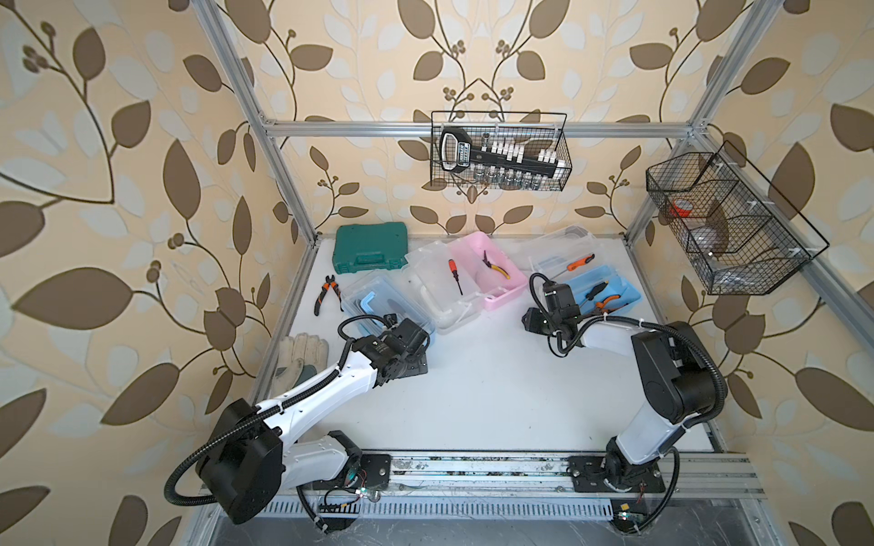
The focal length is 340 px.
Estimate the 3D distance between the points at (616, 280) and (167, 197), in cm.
113.4
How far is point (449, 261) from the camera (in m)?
0.99
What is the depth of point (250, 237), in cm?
91.6
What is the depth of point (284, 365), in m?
0.92
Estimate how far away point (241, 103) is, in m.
0.86
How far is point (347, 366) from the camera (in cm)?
54.3
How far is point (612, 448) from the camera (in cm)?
67.9
